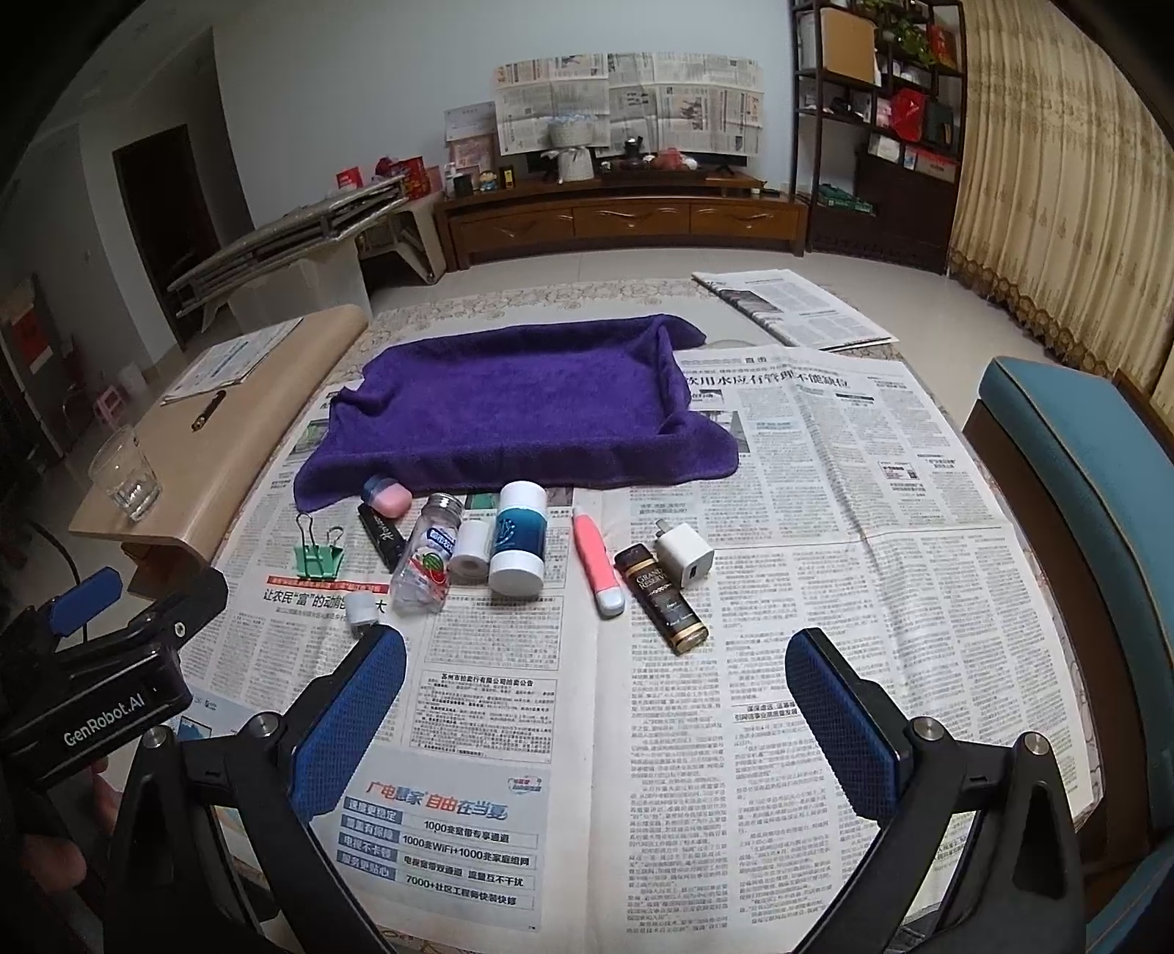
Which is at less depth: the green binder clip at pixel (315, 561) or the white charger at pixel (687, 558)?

the white charger

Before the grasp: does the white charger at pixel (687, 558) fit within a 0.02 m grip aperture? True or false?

false

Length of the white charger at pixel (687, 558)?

4 cm

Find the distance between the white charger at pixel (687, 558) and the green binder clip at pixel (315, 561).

29 cm

